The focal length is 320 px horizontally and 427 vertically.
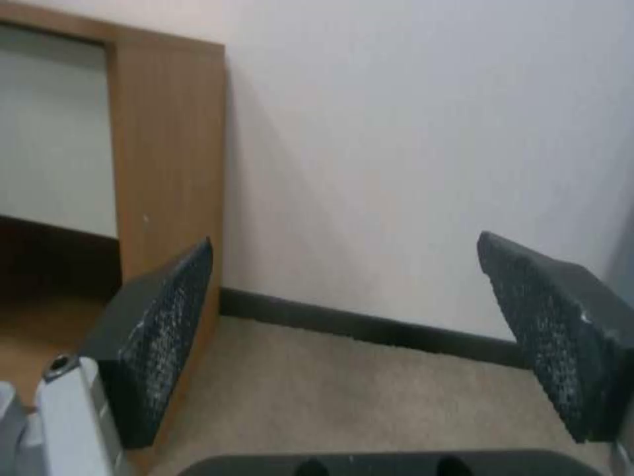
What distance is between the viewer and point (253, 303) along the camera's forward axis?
529 millimetres

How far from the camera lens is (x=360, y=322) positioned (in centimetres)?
52.4

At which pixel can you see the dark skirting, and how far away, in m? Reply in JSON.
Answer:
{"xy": [370, 328], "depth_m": 0.527}

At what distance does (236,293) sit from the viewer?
0.528m

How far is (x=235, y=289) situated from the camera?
0.528m

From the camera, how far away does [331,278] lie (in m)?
0.510

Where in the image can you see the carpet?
(343, 396)

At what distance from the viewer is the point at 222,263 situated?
53.3 centimetres

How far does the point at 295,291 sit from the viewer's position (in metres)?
0.521
